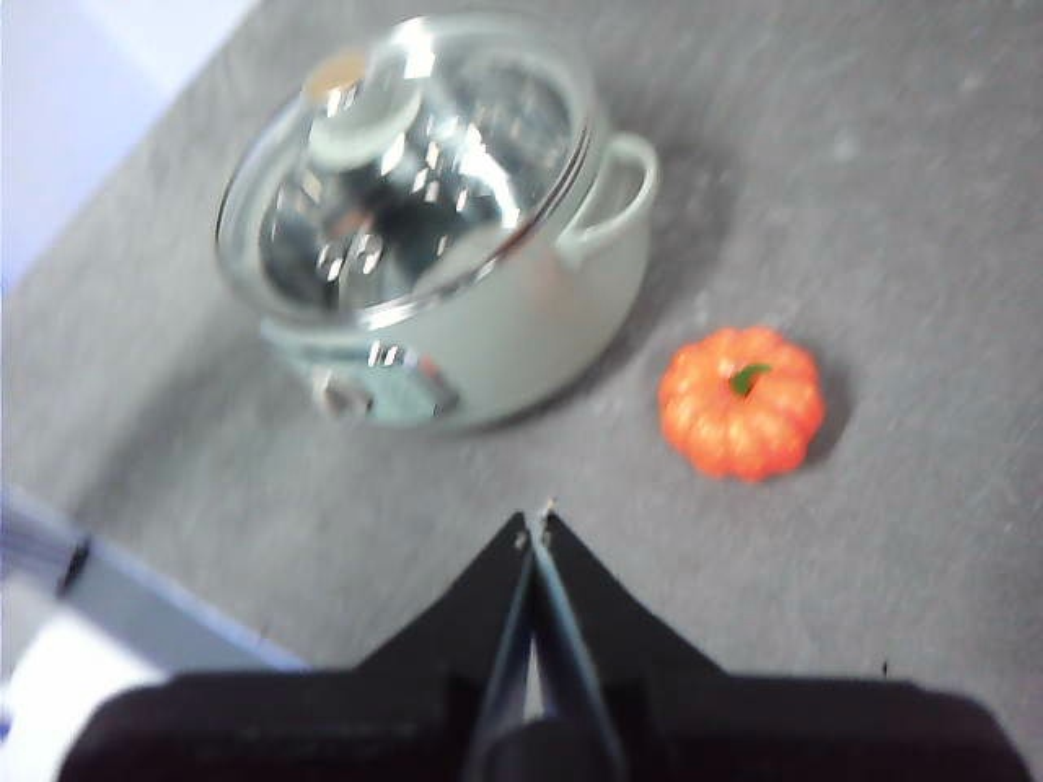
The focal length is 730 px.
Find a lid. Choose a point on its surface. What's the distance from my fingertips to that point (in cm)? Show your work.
Where the fingertips would meet: pixel (534, 530), depth ≈ 13.4 cm
Lid: pixel (349, 207), depth ≈ 51.9 cm
Ahead = object depth - fingertip depth = 51.9 - 13.4 = 38.5 cm
Right of the fingertips ≈ -13.1 cm
Down from the fingertips ≈ -15.4 cm
Distance = √(ahead² + right² + down²) = √(38.5² + (-13.1)² + (-15.4)²) = 43.5 cm
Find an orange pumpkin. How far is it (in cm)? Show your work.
Position in the image: (740, 398)
Edges: (659, 404), (823, 404)
Size in the image = 823 - 659 = 164 px
Real size ≈ 8.0 cm
Distance from the camera = focal length × real size / size in the image = 730 × 8.0 / 164 = 35.6 cm
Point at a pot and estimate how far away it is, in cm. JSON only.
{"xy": [432, 224], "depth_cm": 54.2}
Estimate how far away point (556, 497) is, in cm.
42.9
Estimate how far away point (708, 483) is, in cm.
40.1
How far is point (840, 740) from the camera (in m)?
0.053
